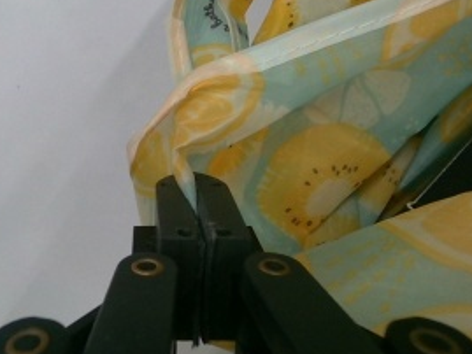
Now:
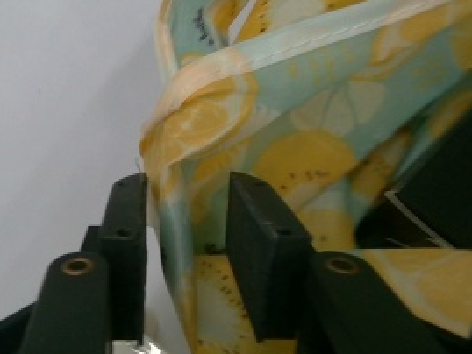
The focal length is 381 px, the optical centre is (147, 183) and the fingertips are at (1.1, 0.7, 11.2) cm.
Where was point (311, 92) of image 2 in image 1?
[321, 89]
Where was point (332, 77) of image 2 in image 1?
[342, 75]
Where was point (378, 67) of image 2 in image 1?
[394, 61]
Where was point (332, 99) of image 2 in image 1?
[348, 90]
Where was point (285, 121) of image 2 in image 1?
[299, 116]
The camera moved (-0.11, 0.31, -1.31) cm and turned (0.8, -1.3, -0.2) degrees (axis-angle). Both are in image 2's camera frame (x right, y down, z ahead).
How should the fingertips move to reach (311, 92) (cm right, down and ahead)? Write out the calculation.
Same point in image 1: (321, 89)
Lens distortion: small
Corrected for the turn = (321, 89) rotated by (-0.8, 1.3, 0.2) degrees = (331, 94)
Shift in x = 331 - 311 = 20 px
Pixels from centre = 331 - 147 = 184 px
Depth = (focal length * move right - pixels from centre * move ahead) / shift = (381 * (-0.11) - 184 * (-1.31)) / 20 = (-41.91 - (-241.04)) / 20 = 199.13 / 20 = 10.0 cm
Right of the camera = (x - centre x) * depth / focal length = (311 - 147) * 10.0 / 381 = 4.3 cm
Down from the camera = (y - centre y) * depth / focal length = (92 - 183) * 10.0 / 381 = -2.4 cm
From the fingertips = (right, down, depth) - fingertips = (4.3, -2.4, 10.0) - (1.1, 0.7, 11.2) = (3.2, -3.1, -1.2) cm
Between the fingers? no
